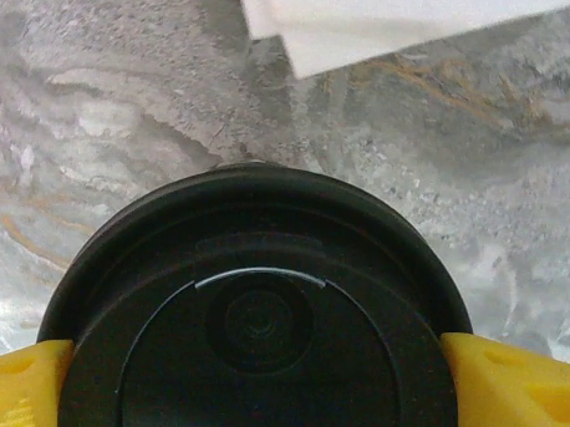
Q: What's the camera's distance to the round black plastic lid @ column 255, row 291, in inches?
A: I'd estimate 3.3 inches.
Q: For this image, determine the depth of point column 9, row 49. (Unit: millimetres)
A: I'd estimate 179 millimetres.
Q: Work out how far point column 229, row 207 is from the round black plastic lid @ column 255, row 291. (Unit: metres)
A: About 0.018 metres.
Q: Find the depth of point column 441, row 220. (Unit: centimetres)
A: I'd estimate 21.0 centimetres.
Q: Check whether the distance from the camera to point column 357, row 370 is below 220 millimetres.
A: yes
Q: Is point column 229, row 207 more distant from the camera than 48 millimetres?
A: yes
